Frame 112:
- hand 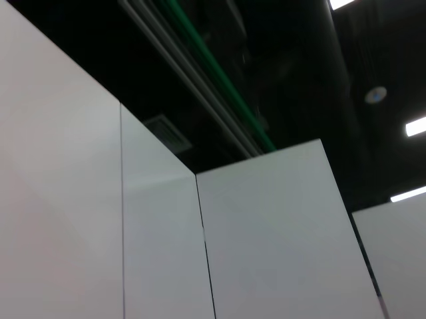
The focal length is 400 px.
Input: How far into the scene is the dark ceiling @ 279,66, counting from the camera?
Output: 9.5 feet
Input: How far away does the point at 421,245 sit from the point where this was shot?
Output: 4.2 feet
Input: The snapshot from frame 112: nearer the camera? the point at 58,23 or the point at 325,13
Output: The point at 58,23
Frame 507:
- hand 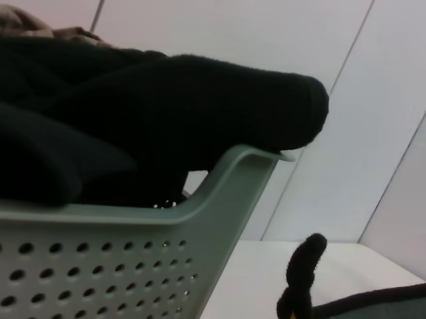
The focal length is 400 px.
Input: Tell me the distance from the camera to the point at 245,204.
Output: 0.7 feet
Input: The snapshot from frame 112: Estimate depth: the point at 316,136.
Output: 11.5 feet
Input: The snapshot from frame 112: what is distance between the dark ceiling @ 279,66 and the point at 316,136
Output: 2.9 feet
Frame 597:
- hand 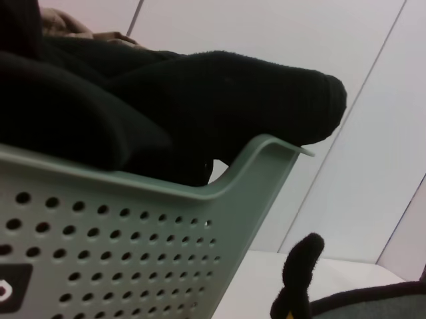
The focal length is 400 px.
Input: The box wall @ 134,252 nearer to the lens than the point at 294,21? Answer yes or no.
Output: Yes
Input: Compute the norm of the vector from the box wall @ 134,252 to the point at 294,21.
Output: 1.3 feet
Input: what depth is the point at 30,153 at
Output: 0.4 feet
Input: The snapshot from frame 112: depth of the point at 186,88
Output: 7.8 feet
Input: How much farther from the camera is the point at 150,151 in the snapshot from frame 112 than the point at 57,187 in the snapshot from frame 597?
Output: 2.4 feet
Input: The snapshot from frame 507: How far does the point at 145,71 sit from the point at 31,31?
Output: 0.6 feet
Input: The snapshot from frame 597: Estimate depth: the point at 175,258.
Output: 0.7 feet
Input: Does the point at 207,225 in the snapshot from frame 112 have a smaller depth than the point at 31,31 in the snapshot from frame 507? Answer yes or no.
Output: No
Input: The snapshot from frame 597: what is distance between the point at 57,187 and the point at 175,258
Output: 0.3 feet
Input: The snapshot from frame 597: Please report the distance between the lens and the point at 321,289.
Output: 2.2 feet
